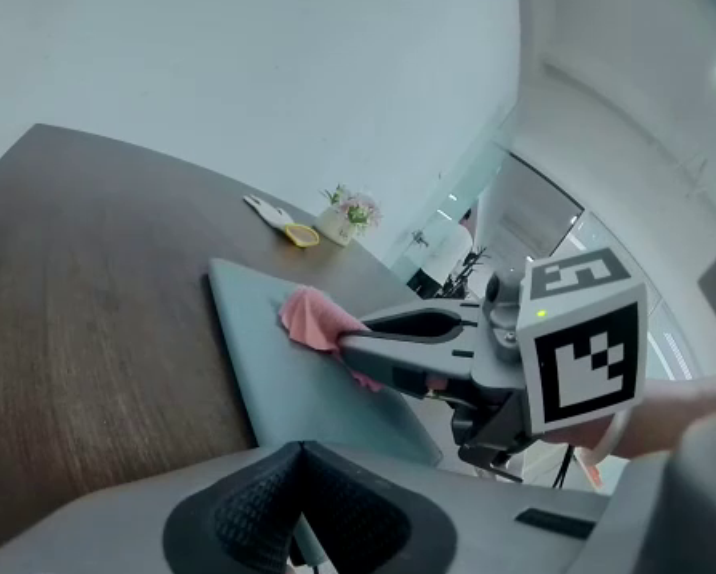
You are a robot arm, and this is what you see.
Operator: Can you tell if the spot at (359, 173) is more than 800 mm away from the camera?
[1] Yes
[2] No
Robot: [1]
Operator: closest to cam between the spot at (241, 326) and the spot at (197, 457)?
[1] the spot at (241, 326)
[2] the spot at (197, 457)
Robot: [2]
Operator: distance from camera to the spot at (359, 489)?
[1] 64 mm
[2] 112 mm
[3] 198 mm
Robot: [1]
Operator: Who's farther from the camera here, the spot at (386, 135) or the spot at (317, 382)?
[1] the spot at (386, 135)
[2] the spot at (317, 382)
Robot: [1]
